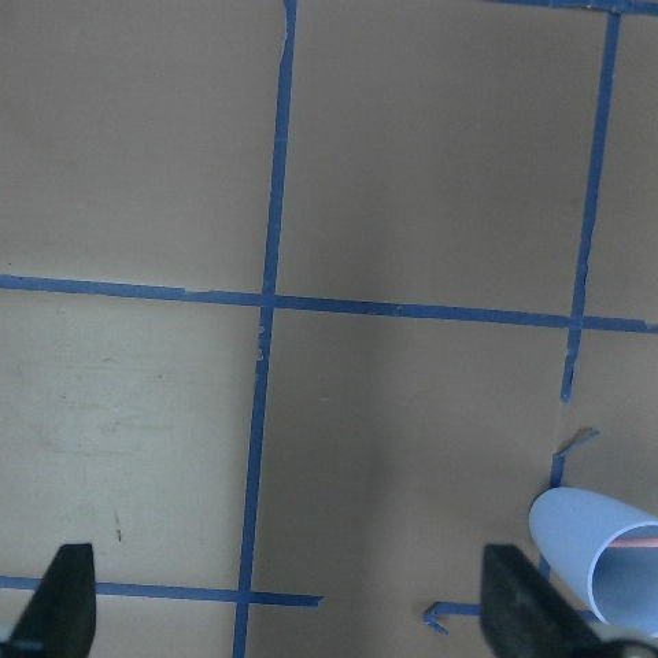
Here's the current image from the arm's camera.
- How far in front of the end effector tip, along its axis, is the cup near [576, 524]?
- Roughly 27.5 cm
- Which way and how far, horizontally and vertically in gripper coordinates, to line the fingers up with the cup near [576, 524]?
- Right: 22.8 cm, then down: 10.8 cm
